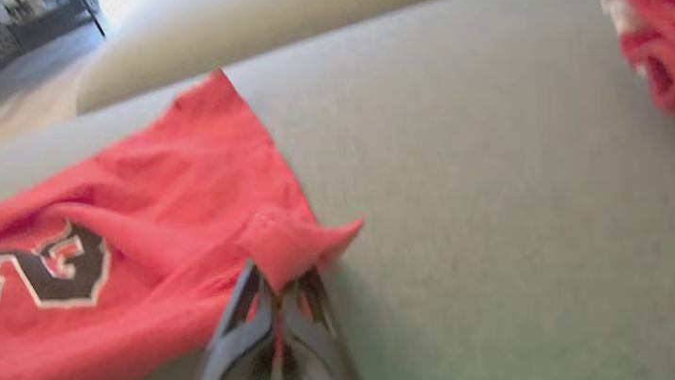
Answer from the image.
Relative to the camera, point (516, 308) sits at a depth of 6.6 inches.
Measured in 3D, the distance from point (516, 308) to point (283, 116) is 7.3 inches.
Comparing how far point (150, 333) and point (283, 116) are from the camera, the nearer is point (150, 333).
Relative to the camera, point (165, 12) sits at a depth of 27.3 inches.
In camera coordinates, point (53, 348) has a depth of 6.2 inches.
Relative to the camera, point (226, 171) sits at a depth of 9.8 inches.
The depth of point (68, 314) is 7.4 inches.
A straight line from point (68, 314) to point (226, 171) would be 4.1 inches long.
